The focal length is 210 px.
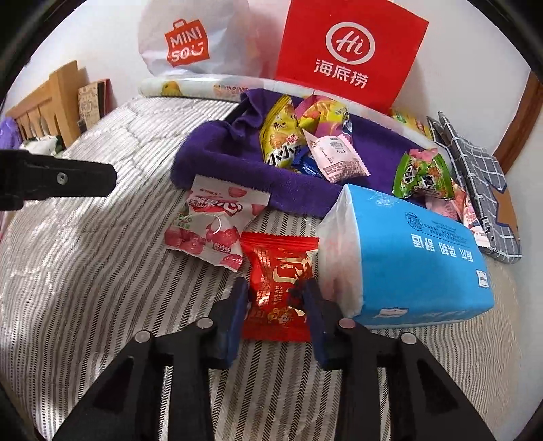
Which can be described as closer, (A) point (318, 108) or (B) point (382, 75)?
(A) point (318, 108)

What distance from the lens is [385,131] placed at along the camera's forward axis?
0.283 metres

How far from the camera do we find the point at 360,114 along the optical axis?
0.280m

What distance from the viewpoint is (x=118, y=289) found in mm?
112

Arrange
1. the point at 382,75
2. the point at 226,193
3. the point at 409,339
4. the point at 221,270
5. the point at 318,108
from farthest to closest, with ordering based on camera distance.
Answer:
the point at 382,75 → the point at 318,108 → the point at 226,193 → the point at 221,270 → the point at 409,339

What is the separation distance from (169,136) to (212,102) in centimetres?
12.9

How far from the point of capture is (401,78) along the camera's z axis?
0.242 meters

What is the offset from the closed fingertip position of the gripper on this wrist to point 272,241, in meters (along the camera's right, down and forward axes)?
(-0.003, -0.030, 0.007)

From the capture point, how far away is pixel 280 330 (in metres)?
0.114

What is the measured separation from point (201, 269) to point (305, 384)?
4.06 inches

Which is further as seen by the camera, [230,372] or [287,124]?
[287,124]

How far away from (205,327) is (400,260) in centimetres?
10.0

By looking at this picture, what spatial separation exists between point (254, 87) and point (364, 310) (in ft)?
1.094

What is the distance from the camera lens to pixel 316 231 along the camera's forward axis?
0.174 metres

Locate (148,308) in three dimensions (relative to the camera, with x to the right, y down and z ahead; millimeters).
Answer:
(-83, 51, 111)

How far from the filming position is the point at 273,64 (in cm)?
34.1

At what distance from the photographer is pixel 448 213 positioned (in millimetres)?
195

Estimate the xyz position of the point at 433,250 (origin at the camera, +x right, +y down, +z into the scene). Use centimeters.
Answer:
(10.0, 1.2, 10.5)

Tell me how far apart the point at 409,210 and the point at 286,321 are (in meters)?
0.109

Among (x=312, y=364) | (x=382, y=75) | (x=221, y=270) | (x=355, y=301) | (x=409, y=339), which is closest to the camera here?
(x=409, y=339)

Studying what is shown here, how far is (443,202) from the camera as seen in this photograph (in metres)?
0.206

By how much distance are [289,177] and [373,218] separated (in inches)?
2.77

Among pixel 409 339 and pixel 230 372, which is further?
pixel 230 372

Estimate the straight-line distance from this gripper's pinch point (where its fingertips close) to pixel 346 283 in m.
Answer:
0.046

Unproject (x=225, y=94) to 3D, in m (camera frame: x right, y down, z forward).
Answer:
(-0.084, -0.228, 0.287)

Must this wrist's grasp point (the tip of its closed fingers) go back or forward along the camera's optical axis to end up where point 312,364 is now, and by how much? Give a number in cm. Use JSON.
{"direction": "back", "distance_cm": 1.9}

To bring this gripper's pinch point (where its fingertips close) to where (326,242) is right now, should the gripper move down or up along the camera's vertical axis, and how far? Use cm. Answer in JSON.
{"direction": "up", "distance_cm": 2.9}
